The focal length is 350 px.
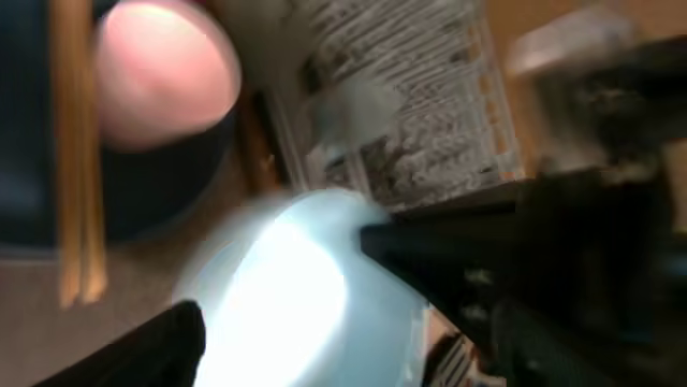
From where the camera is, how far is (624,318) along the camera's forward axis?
0.322 feet

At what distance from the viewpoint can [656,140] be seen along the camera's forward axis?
0.082 meters

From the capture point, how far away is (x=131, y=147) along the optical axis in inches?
9.81

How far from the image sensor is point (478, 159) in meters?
0.704

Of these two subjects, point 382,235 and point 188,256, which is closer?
point 382,235

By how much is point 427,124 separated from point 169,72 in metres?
0.453

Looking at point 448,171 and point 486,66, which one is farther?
point 486,66

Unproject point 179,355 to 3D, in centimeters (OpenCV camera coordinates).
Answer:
(-4.0, 3.9, 8.3)

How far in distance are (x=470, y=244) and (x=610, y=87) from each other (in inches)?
2.57

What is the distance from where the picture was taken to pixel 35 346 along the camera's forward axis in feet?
0.654

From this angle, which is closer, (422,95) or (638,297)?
(638,297)

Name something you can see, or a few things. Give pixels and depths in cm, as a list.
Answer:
- chopsticks (75, 161): 18.2 cm

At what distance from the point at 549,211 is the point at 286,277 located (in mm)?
119

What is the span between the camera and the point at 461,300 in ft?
0.490

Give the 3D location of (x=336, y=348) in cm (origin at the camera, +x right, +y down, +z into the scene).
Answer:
(-0.5, 8.6, 19.3)

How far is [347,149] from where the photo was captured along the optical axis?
0.973 ft

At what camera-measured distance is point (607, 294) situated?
0.335 feet

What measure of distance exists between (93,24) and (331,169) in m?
0.192
